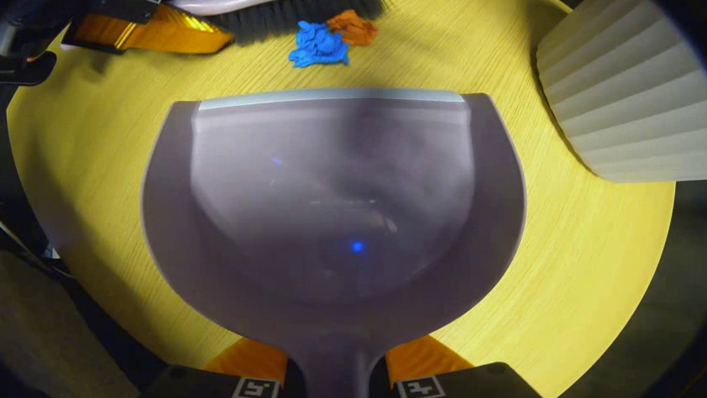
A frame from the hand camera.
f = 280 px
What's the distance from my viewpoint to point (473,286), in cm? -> Around 11.4 cm.
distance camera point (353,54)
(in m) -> Around 0.193 m.
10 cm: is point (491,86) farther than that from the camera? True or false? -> True.
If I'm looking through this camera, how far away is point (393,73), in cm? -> Around 19.2 cm.
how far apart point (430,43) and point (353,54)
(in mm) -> Around 72 mm.
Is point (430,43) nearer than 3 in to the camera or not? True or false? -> False.
